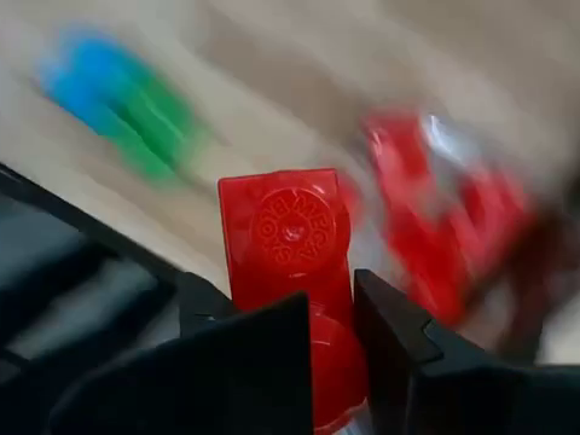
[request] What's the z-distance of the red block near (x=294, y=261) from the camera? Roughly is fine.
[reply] Roughly 0.10m
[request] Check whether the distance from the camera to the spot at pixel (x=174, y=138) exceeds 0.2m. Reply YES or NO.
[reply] YES
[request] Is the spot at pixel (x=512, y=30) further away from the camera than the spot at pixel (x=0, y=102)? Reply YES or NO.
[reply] NO
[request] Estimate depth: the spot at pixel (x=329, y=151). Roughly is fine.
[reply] Roughly 0.32m
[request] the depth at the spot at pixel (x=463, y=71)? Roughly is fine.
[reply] Roughly 0.28m
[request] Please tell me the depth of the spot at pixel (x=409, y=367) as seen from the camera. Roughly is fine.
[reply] Roughly 0.06m
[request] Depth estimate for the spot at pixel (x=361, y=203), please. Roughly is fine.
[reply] Roughly 0.33m
